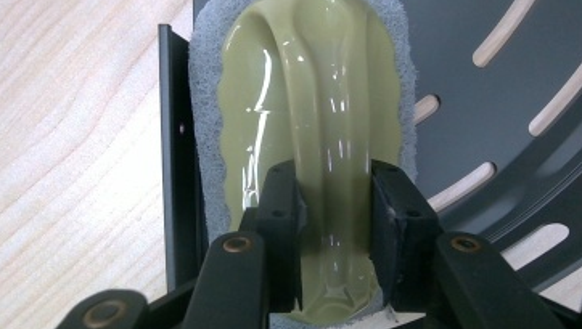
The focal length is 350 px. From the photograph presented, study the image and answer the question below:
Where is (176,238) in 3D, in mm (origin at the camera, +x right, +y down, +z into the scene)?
(-39, 25, 120)

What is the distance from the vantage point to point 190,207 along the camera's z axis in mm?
122

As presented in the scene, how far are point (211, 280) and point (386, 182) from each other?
0.166 feet

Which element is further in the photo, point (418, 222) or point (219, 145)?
point (219, 145)

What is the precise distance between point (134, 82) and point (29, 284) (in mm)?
105

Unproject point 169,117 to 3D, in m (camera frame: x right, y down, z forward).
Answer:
(-0.038, -0.015, 0.110)

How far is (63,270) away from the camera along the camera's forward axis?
0.523ft

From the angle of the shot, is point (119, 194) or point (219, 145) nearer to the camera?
point (219, 145)

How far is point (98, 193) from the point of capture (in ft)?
0.504

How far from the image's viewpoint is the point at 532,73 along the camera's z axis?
0.146 metres

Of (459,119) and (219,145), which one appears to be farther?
(459,119)

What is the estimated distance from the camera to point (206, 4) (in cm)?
12.7

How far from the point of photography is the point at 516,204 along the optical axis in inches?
6.09

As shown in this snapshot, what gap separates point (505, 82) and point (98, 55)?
171mm

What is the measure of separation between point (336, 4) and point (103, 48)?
0.335 ft

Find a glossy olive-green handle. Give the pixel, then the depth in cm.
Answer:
(312, 109), 8.9 cm

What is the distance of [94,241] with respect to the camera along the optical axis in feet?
0.516

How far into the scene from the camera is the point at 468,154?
15.2cm
